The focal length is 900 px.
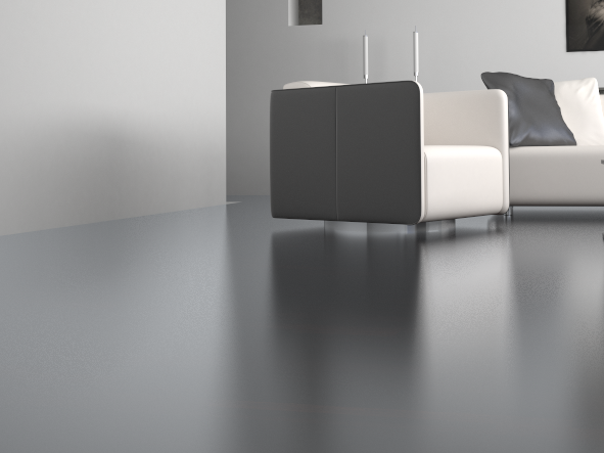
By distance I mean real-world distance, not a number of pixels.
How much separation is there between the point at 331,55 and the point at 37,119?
3.76 metres

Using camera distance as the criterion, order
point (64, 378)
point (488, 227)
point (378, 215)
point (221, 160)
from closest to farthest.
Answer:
point (64, 378)
point (378, 215)
point (488, 227)
point (221, 160)

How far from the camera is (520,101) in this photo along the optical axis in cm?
504

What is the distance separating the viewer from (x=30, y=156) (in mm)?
4336

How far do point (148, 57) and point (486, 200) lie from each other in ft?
7.70

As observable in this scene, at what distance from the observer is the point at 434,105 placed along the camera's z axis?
14.8ft

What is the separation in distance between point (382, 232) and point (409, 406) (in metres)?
2.76

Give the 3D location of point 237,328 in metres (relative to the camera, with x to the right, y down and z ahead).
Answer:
(-0.13, 0.20, 1.85)

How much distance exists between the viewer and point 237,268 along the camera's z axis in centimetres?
282

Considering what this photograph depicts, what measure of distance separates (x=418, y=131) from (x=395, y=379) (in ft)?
8.00

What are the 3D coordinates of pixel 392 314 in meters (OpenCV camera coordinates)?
(0.20, 0.19, 1.97)

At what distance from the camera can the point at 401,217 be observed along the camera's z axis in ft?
12.6

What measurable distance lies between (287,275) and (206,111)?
3.74m

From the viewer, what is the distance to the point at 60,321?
1.98m

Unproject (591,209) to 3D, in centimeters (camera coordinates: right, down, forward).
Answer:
(177, -10, 542)

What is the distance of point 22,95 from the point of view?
4262 mm

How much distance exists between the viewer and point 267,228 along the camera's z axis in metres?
4.33

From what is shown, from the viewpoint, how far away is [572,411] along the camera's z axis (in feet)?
3.97

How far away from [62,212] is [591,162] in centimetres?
276

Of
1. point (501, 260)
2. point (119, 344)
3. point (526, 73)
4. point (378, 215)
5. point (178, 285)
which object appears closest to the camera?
point (119, 344)

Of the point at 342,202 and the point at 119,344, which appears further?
the point at 342,202

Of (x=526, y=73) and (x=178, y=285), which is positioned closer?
(x=178, y=285)

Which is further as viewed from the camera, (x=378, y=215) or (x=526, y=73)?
(x=526, y=73)
